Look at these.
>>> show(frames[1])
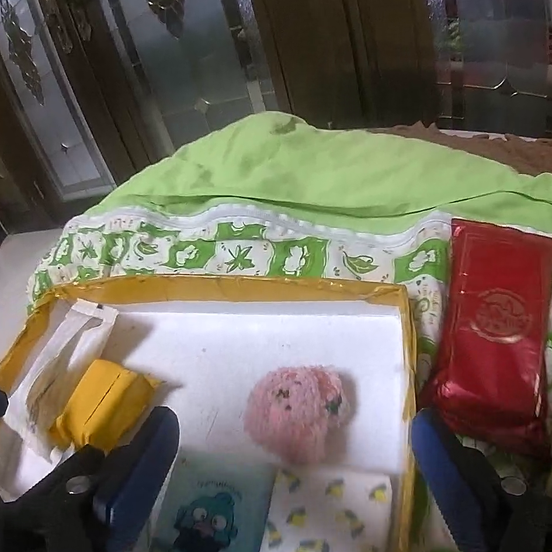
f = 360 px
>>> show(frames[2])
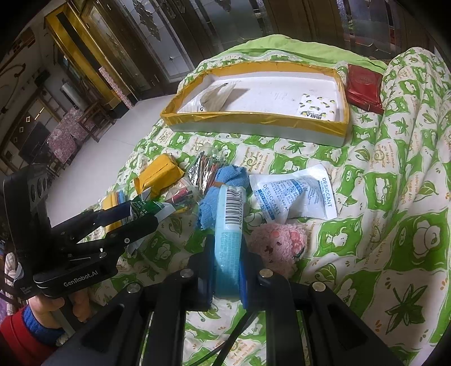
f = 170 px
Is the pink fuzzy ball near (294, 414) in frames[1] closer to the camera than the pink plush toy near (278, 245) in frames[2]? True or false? false
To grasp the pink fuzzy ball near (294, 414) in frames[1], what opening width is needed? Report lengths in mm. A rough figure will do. 48
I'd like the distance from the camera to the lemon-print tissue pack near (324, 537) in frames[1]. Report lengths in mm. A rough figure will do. 137
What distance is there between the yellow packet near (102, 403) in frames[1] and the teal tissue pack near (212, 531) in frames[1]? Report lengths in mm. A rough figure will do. 105
